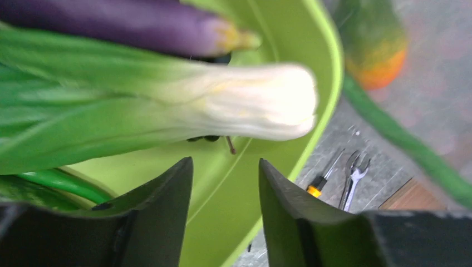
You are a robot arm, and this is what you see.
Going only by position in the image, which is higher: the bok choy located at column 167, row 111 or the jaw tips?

the bok choy located at column 167, row 111

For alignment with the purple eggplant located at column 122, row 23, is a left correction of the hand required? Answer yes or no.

yes

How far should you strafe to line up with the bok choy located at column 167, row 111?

3.6 cm to the left

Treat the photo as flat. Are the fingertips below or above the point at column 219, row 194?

above

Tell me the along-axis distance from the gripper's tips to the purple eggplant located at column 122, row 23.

around 5.8 cm

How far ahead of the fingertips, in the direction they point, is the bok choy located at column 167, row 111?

around 2.2 cm

